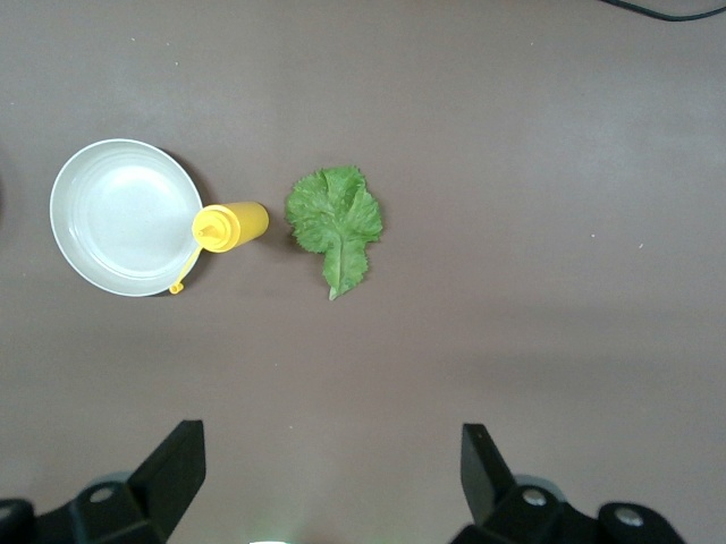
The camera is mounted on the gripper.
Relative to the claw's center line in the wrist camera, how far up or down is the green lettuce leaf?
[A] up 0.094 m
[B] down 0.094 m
[A]

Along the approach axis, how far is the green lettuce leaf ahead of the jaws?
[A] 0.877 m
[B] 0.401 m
[B]

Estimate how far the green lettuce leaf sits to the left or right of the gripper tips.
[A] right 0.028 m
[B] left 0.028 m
[B]

